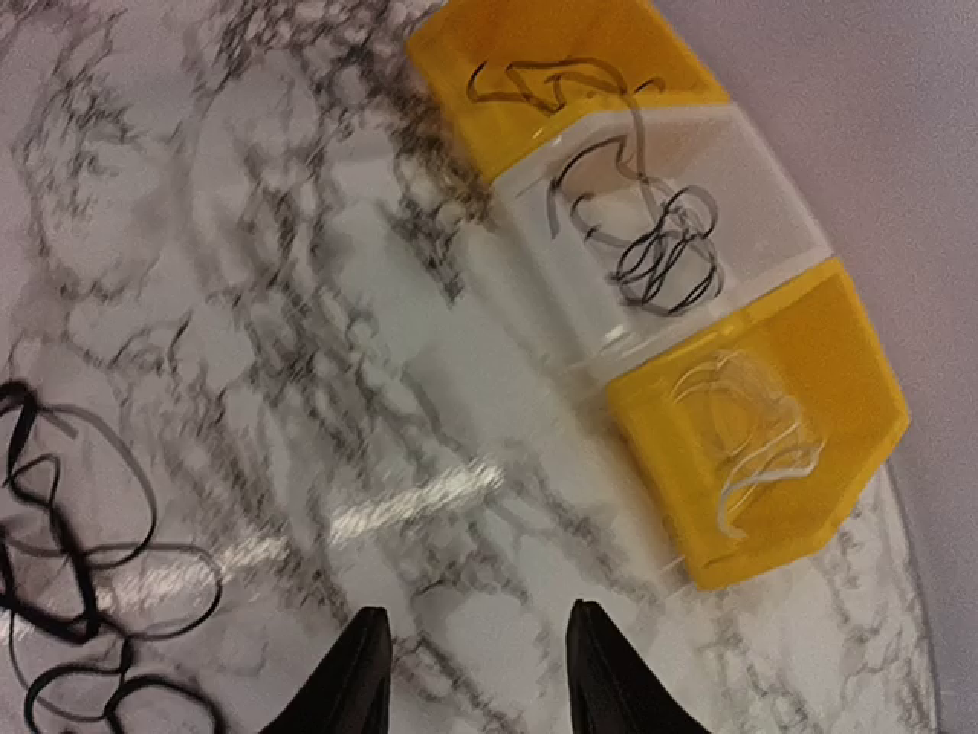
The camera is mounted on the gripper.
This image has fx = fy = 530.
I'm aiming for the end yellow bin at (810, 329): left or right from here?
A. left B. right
B
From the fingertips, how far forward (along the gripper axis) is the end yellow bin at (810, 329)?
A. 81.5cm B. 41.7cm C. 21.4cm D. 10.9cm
C
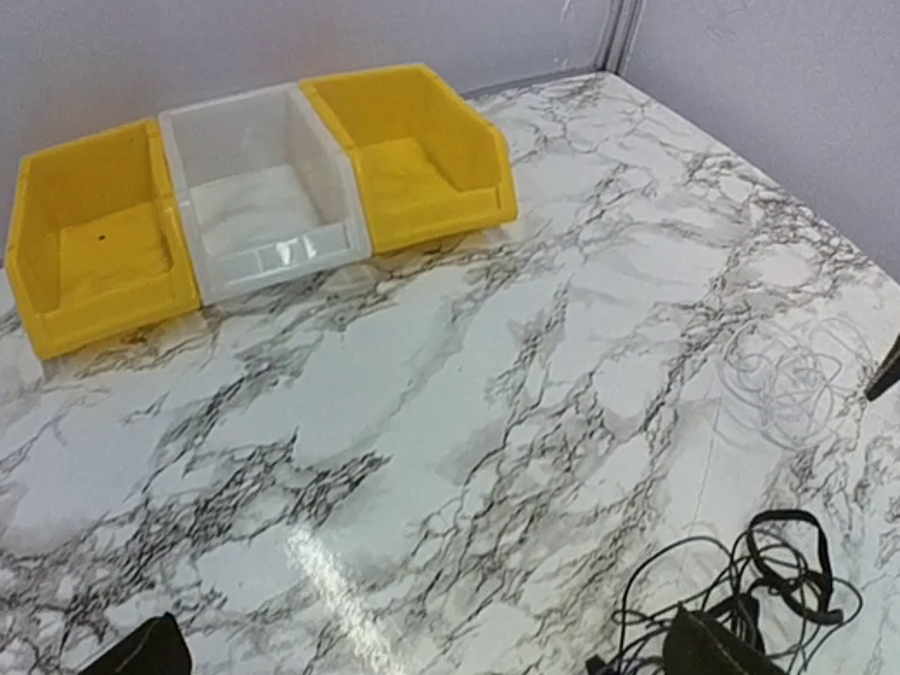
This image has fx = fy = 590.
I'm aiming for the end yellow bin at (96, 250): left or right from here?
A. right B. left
B
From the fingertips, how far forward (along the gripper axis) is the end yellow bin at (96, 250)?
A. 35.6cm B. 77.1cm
A
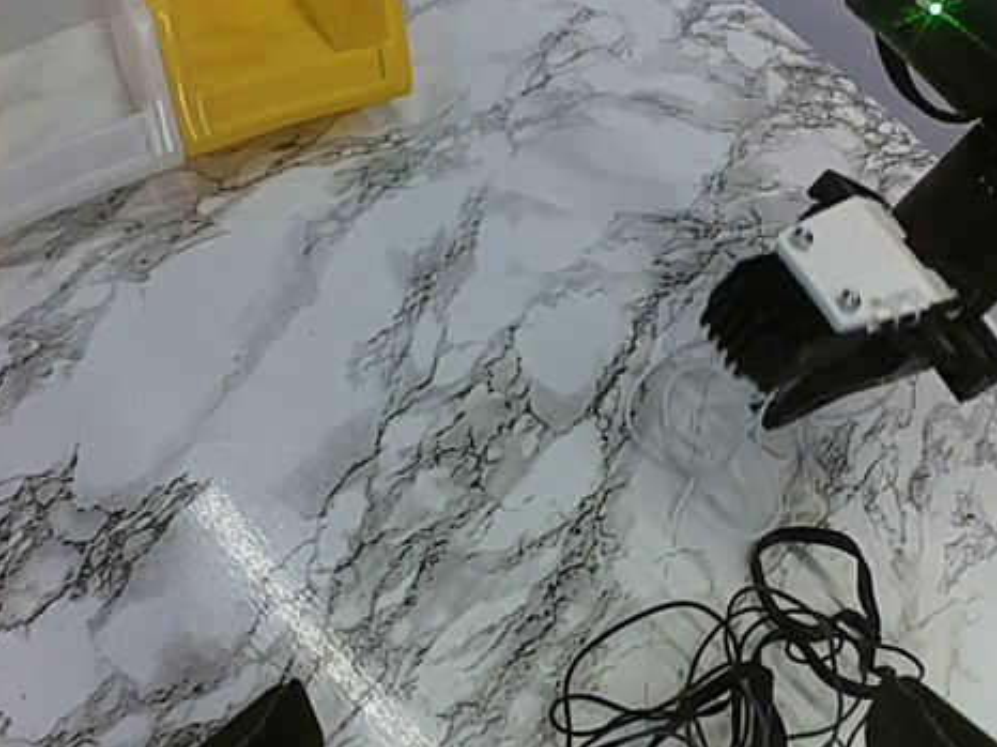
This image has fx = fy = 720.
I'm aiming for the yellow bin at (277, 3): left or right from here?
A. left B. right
A
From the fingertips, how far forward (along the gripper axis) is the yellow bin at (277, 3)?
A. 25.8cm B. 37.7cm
B
